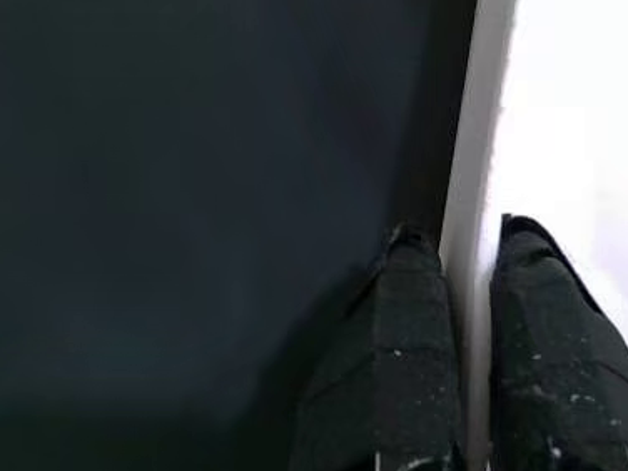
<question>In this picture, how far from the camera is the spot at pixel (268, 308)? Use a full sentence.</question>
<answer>The depth of the spot at pixel (268, 308) is 123mm.</answer>
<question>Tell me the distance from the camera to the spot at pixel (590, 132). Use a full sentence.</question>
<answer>In camera coordinates, the spot at pixel (590, 132) has a depth of 131mm.</answer>
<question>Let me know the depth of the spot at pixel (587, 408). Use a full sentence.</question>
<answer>The distance from the camera to the spot at pixel (587, 408) is 59mm.</answer>
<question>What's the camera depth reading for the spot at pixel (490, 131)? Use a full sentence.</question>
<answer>Relative to the camera, the spot at pixel (490, 131) sits at a depth of 85mm.</answer>
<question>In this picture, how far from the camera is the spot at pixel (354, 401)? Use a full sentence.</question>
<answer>From the look of it, the spot at pixel (354, 401) is 65mm from the camera.</answer>
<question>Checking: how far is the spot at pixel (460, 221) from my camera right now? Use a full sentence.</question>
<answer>The picture puts the spot at pixel (460, 221) at a depth of 88mm.</answer>
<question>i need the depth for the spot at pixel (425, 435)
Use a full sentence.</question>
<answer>The picture puts the spot at pixel (425, 435) at a depth of 61mm.</answer>
